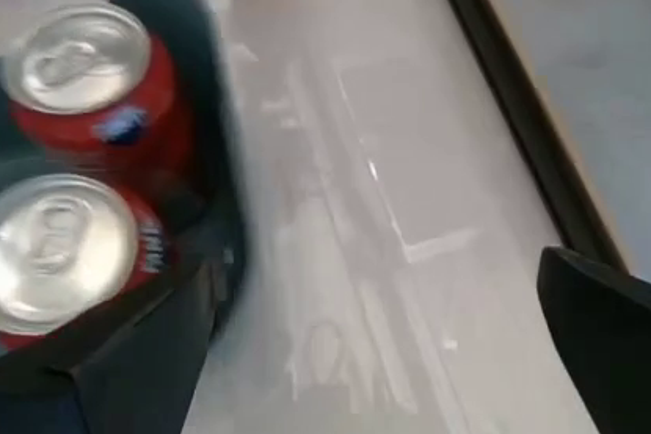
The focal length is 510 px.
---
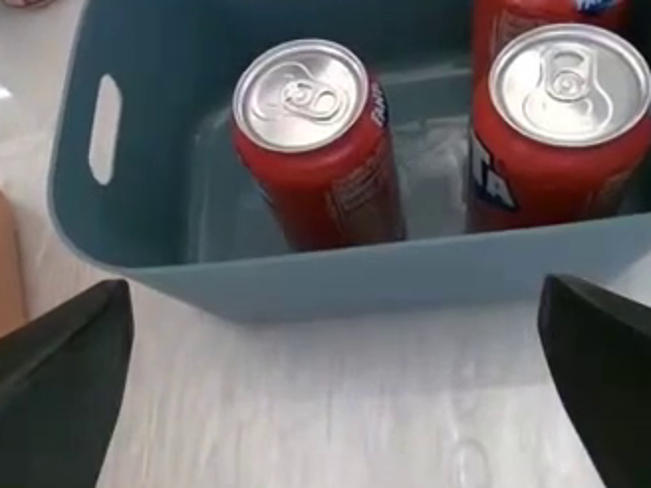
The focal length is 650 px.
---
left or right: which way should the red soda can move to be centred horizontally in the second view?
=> left
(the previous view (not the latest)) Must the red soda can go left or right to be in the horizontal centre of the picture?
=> right
